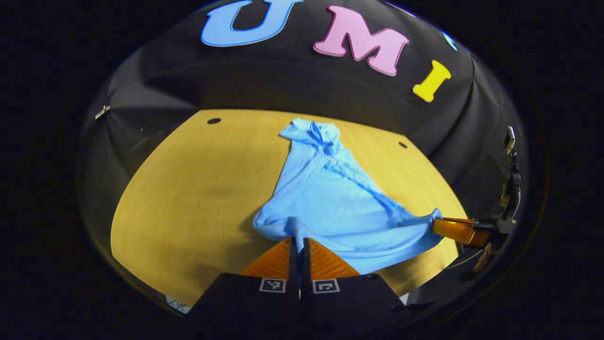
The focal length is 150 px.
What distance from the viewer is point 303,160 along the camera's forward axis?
1.146 feet

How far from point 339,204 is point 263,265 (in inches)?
8.51

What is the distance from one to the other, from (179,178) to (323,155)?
34.2 cm

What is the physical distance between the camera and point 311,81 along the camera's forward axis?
45.3 centimetres

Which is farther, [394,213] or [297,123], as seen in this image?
[297,123]

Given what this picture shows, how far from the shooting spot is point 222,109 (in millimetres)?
534

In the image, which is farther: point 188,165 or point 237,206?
point 188,165

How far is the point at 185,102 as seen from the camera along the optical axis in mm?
427

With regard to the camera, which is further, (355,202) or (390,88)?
(390,88)

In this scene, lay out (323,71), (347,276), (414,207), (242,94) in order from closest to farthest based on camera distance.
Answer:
(347,276)
(414,207)
(323,71)
(242,94)

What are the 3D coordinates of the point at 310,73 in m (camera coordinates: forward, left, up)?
(0.420, -0.031, 0.395)

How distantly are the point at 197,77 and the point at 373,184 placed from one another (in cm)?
69.5

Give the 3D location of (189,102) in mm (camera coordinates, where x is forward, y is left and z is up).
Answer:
(442, 475, 340)

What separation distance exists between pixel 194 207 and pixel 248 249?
13.0cm

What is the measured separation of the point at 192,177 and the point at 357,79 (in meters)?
0.634

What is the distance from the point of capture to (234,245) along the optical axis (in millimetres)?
184

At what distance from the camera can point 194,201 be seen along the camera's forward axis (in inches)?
8.73

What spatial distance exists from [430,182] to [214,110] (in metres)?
0.944

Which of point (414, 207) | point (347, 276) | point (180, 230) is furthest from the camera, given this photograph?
point (414, 207)

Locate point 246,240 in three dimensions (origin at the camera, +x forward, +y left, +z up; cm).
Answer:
(19.5, 8.3, -11.4)

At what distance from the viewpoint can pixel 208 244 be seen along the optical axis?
173 mm

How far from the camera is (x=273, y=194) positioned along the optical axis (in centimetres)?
26.5

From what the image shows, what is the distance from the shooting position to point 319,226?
23.4 cm
